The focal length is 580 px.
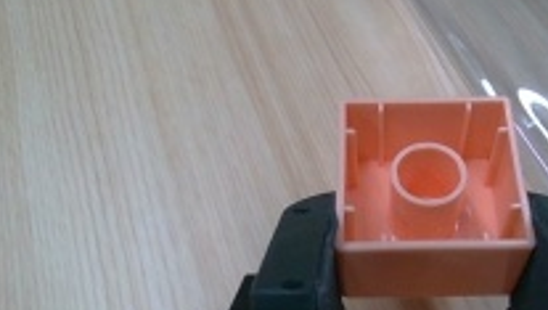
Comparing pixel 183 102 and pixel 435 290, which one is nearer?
pixel 435 290

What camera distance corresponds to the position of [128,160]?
161mm

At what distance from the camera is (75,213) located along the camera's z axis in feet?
0.501

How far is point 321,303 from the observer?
74 mm

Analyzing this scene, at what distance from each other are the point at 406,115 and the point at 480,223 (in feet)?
0.076

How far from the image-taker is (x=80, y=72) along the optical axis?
0.601 ft

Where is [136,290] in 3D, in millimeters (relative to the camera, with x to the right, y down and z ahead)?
(-31, 31, 137)

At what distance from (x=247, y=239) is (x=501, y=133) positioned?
0.227 ft

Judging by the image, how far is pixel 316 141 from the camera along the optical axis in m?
0.156

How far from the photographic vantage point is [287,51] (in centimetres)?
17.8

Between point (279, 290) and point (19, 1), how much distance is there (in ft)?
0.560

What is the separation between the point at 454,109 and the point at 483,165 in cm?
1.3

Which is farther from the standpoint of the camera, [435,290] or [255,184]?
[255,184]

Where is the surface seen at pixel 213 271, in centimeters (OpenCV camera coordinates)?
(-1.4, 2.7, 13.7)

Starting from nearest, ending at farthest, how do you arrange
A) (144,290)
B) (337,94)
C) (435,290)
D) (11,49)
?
(435,290) < (144,290) < (337,94) < (11,49)

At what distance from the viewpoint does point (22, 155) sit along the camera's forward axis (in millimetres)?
167

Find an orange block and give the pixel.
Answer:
[430,200]

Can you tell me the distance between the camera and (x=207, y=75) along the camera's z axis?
176 mm
